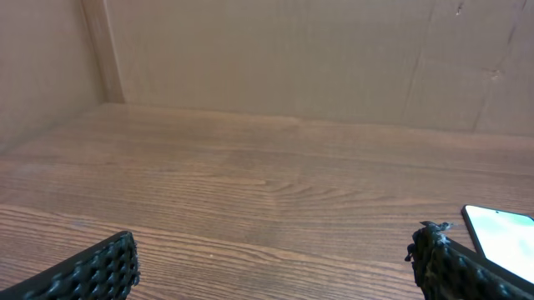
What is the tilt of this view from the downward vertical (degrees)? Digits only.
60
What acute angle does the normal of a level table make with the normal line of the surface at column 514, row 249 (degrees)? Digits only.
1
